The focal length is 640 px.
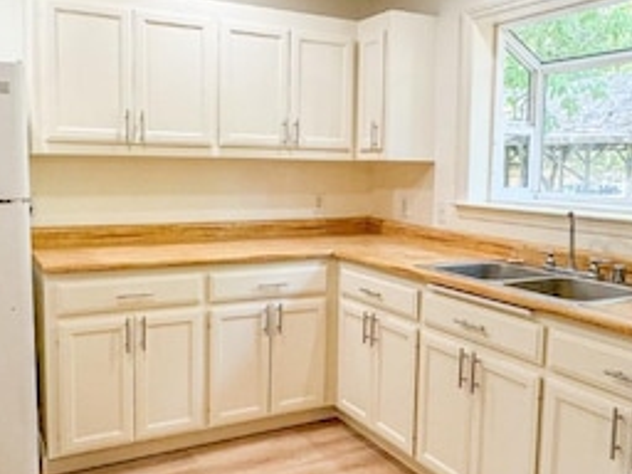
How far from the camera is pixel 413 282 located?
260 cm

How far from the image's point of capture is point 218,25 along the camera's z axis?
3.09 metres

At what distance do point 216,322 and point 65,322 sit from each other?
635mm

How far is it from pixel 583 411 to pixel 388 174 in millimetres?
2057

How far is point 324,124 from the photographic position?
3.43 meters

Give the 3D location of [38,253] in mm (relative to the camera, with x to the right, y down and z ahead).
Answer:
(-1259, 69, 2892)

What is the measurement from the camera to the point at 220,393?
2930 millimetres

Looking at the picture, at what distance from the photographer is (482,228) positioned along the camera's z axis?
3091 mm

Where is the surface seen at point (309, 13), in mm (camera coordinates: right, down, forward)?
(-38, -1266, 3606)

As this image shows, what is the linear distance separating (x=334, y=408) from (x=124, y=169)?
5.28 feet

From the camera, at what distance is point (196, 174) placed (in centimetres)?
339

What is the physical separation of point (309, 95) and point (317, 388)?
1.51 meters

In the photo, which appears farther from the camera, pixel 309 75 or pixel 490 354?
pixel 309 75

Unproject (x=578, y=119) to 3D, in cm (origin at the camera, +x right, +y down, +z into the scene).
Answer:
(117, -53, 288)

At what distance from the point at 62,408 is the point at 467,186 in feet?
6.90

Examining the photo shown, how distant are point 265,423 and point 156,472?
0.60 m

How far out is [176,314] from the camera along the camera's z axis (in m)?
2.79

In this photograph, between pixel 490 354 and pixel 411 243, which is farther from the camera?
pixel 411 243

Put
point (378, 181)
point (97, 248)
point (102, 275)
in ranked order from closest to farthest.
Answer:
1. point (102, 275)
2. point (97, 248)
3. point (378, 181)

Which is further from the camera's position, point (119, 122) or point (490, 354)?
point (119, 122)

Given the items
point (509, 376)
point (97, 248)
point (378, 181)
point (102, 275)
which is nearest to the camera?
point (509, 376)

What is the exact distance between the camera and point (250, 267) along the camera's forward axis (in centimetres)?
294

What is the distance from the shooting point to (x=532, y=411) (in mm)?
2088
